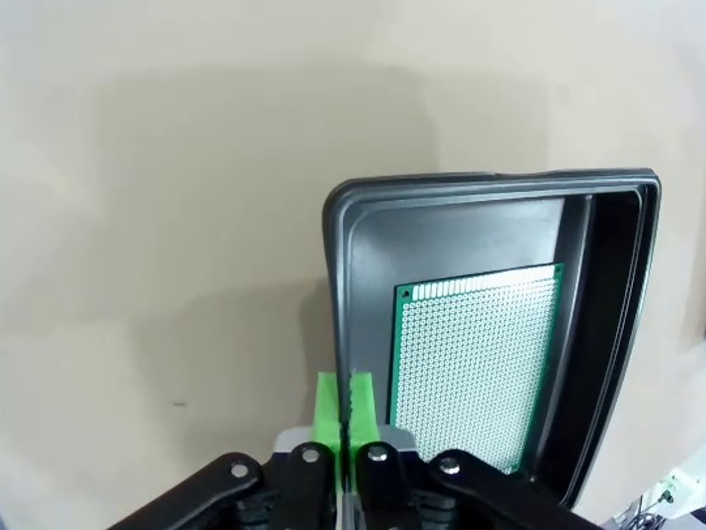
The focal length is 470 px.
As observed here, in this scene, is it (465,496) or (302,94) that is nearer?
(465,496)

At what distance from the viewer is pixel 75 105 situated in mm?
149

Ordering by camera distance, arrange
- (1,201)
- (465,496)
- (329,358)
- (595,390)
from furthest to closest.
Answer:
1. (329,358)
2. (595,390)
3. (1,201)
4. (465,496)

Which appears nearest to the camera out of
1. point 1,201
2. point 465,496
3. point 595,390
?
point 465,496

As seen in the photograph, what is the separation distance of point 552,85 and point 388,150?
0.111 meters

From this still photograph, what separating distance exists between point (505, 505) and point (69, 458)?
0.192m

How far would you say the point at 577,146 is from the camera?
249 mm

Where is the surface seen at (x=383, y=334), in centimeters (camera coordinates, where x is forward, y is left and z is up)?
(15.5, -1.0, -2.3)

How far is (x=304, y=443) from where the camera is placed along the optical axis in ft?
0.365

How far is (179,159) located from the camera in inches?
6.72

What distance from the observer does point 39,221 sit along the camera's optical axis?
154 mm

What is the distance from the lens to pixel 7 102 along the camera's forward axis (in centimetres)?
13.7

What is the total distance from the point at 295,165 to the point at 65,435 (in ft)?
0.526

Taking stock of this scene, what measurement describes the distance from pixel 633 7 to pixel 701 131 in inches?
5.33

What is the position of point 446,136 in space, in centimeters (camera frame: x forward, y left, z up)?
(21.4, -4.5, 6.1)

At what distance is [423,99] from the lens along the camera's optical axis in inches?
8.04

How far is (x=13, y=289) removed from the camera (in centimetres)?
15.5

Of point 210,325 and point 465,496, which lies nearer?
point 465,496

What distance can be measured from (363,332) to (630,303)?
0.105 m

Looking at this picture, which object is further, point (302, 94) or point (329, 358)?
point (329, 358)

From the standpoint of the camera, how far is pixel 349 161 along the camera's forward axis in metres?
0.198

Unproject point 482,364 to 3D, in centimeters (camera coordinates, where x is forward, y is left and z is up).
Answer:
(17.4, -5.0, -3.9)

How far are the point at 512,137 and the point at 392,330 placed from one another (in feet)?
0.440
